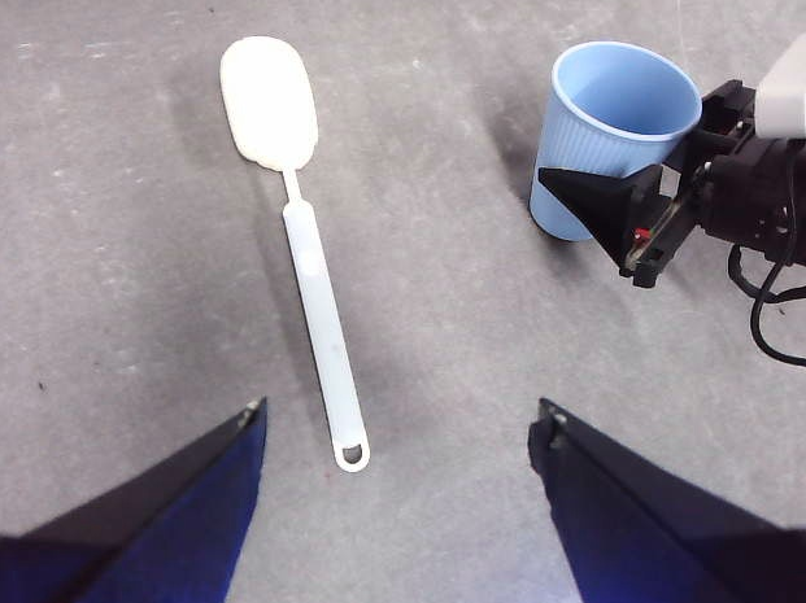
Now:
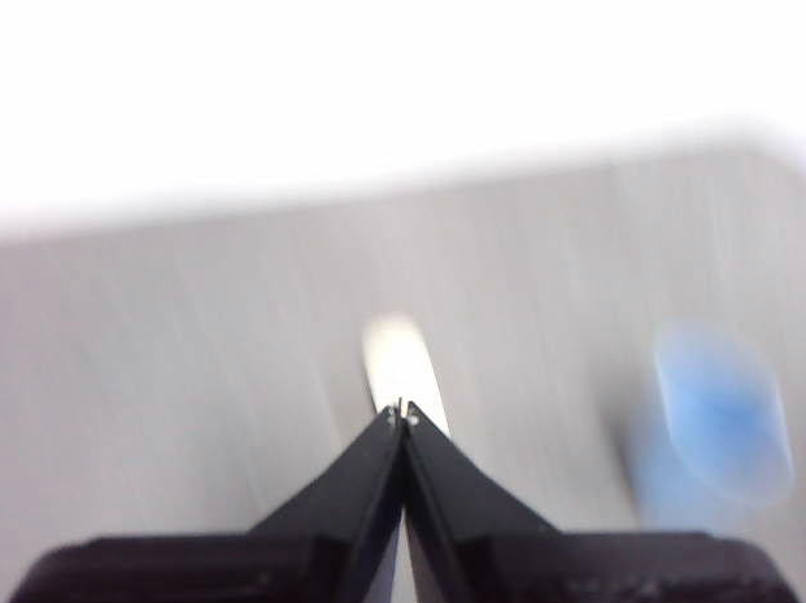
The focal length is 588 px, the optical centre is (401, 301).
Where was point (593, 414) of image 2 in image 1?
[507, 151]
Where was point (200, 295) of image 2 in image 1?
out of view
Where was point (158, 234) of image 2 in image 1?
out of view
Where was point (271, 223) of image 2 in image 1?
out of view
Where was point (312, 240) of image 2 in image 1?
out of view
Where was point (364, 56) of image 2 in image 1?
out of view
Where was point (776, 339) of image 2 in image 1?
[724, 76]
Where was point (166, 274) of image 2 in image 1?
out of view
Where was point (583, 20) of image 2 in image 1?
out of view
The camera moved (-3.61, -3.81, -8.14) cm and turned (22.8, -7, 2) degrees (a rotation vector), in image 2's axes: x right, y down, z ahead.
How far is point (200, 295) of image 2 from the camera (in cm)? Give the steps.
Same point in image 1: out of view, so can't triangulate
Depth ≈ 59.6 cm
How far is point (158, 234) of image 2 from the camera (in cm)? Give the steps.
Same point in image 1: out of view, so can't triangulate
Depth ≈ 65.8 cm
